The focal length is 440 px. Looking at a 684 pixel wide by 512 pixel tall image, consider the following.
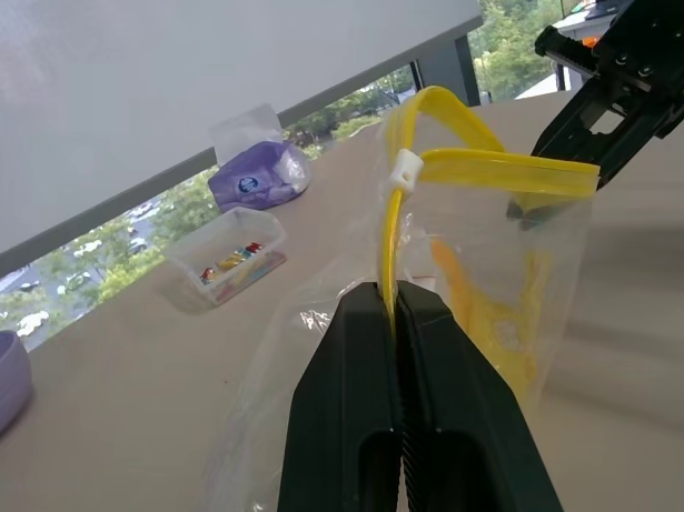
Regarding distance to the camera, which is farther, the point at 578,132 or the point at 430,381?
the point at 578,132

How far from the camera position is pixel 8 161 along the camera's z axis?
0.553 meters

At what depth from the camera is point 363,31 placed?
35.38 inches

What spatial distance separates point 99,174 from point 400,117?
2.072 feet

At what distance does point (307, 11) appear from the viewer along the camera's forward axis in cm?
81.0

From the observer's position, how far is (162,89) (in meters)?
0.663

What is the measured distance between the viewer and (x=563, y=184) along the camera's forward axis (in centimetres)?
14.6

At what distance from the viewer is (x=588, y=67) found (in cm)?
20.8

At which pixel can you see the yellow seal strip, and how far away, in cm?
[486,164], 11.9 cm

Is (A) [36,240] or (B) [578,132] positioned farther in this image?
(A) [36,240]

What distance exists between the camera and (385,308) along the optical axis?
0.081m

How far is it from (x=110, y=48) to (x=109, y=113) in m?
0.091

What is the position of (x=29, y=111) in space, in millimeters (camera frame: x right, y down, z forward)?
(-404, -187, 564)

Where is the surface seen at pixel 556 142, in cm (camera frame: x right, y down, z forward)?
(10.5, -5.6, 21.5)

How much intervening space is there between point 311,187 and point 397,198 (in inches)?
18.98

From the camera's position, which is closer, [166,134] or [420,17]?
[166,134]

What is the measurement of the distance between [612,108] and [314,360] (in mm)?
213

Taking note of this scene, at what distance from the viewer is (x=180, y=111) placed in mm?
684
